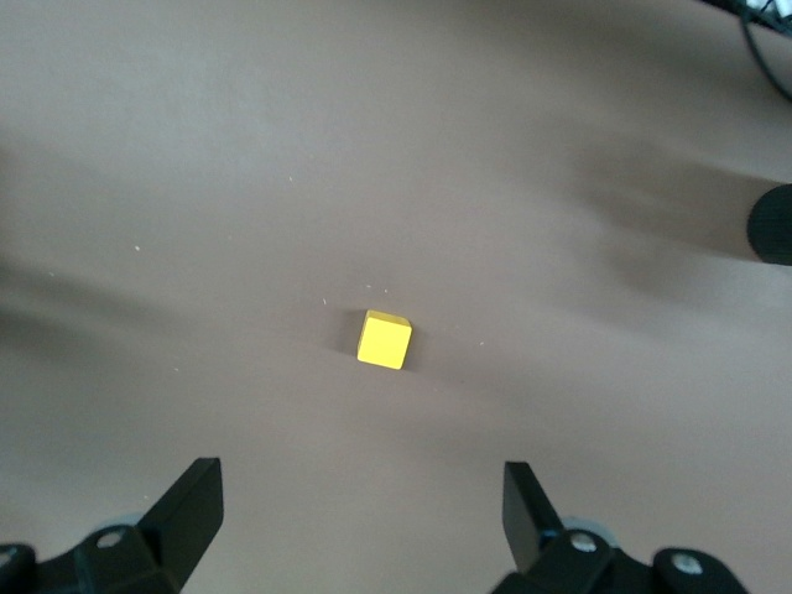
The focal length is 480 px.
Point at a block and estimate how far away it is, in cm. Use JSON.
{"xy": [384, 340], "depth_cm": 52.0}
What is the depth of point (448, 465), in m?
0.60
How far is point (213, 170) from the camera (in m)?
0.53
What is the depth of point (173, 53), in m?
0.51
